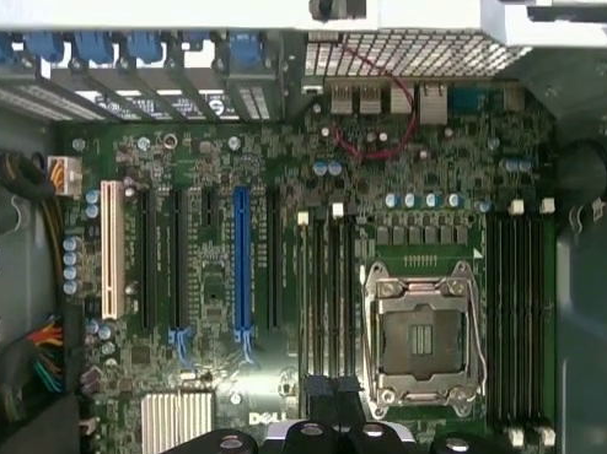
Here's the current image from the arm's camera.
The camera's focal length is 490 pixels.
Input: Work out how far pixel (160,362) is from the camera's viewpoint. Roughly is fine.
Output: 13 in
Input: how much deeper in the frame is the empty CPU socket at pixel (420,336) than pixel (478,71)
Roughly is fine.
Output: 2 in
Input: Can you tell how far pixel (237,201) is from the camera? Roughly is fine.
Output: 12 in
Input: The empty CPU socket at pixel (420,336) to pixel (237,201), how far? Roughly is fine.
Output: 6 in
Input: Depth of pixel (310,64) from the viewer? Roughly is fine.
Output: 10 in
